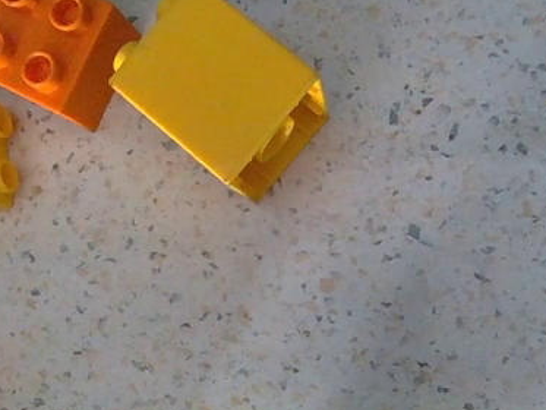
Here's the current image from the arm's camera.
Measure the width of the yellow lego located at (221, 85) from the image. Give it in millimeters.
31 millimeters
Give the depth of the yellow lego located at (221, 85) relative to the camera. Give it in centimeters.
12.8 centimeters
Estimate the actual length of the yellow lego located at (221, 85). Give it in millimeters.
48 millimeters
